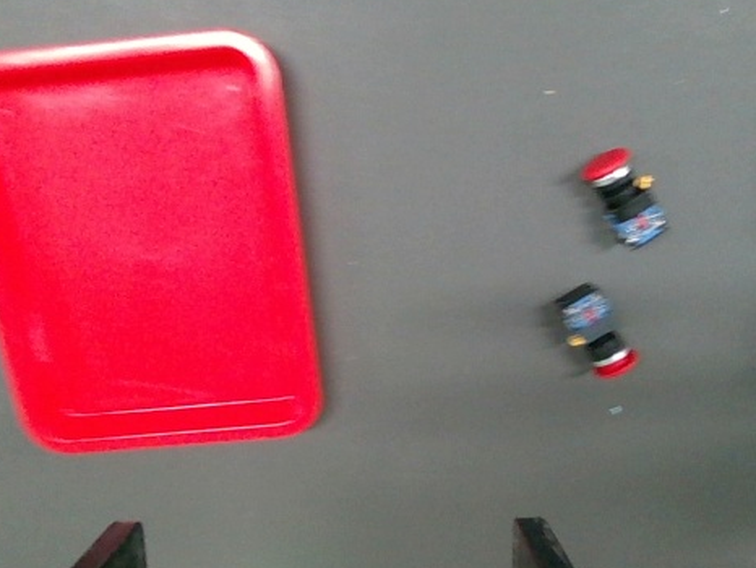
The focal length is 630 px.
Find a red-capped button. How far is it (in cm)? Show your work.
Pixel: (610, 161)
Opposite edges: (582, 176), (629, 150)
Span in the image = sqrt((629 - 582)^2 + (176 - 150)^2) = 54 px
Real span ≈ 3.9 cm
Depth = focal length * real span / span in the image = 630 * 3.9 / 54 = 45.5 cm
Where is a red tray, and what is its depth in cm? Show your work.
Pixel: (119, 171)
Opposite edges: (99, 44), (151, 444)
Span in the image = sqrt((151 - 99)^2 + (444 - 44)^2) = 403 px
Real span ≈ 33.0 cm
Depth = focal length * real span / span in the image = 630 * 33.0 / 403 = 51.6 cm
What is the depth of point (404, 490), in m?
0.60
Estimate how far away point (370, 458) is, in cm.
59.1
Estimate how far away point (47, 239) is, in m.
0.53
